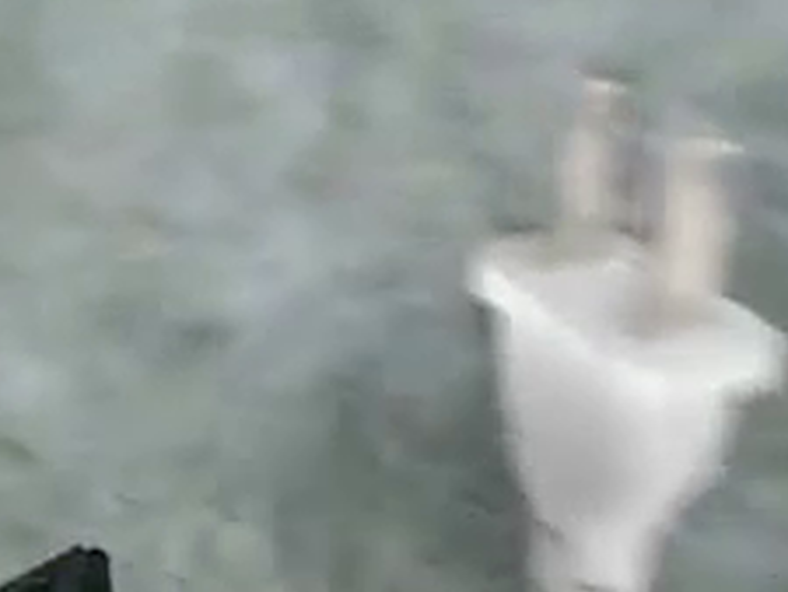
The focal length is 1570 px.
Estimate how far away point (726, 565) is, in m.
0.15
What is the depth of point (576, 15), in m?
0.13
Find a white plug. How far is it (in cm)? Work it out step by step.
Location: (632, 362)
Edges: (495, 329), (724, 451)
Size in pixels = √((724 − 495)² + (451 − 329)²) = 259 px
Physical size ≈ 2.5 cm
Depth = focal length × physical size ÷ size in pixels = 1570 × 2.5 ÷ 259 = 15.2 cm
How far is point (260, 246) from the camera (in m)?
0.14
